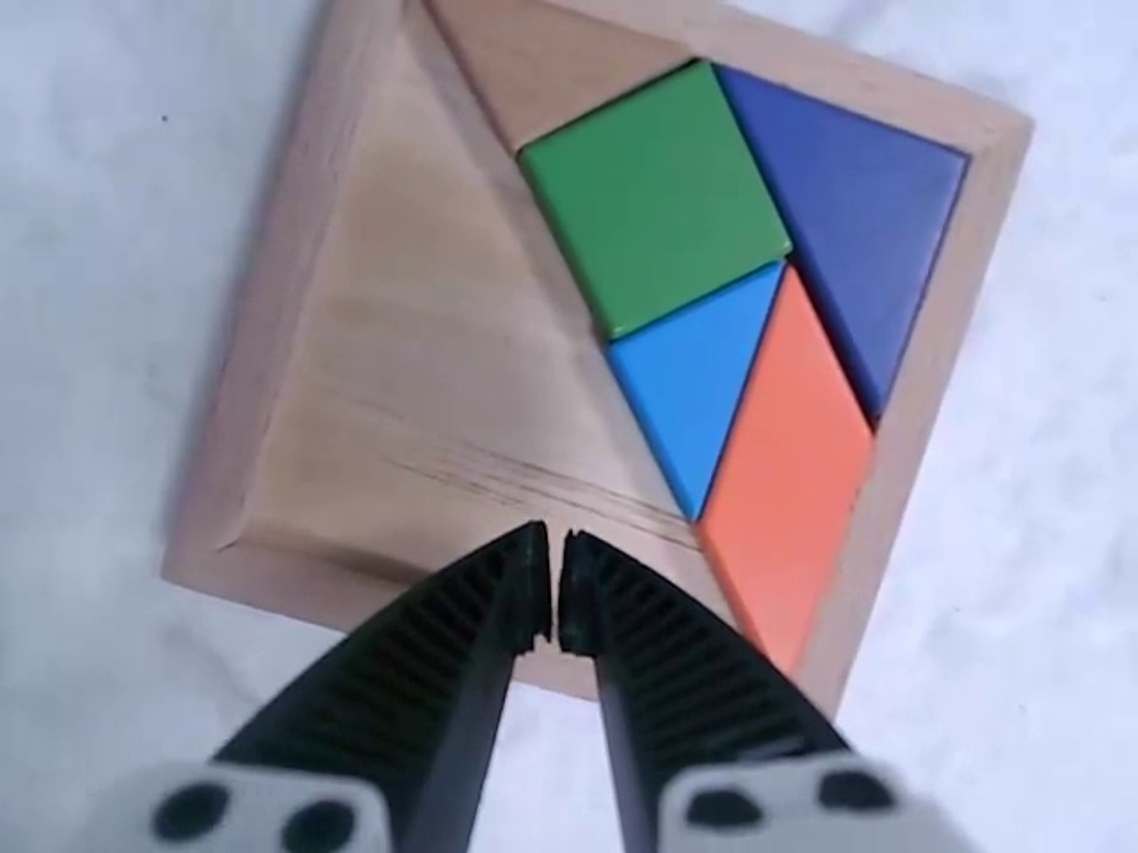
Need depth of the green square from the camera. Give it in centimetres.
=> 13.3 cm.
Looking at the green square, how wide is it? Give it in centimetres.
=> 3.5 cm.
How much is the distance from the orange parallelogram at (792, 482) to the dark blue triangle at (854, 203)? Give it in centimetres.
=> 4.8 cm.
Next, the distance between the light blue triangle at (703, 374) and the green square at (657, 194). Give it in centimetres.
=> 3.1 cm.
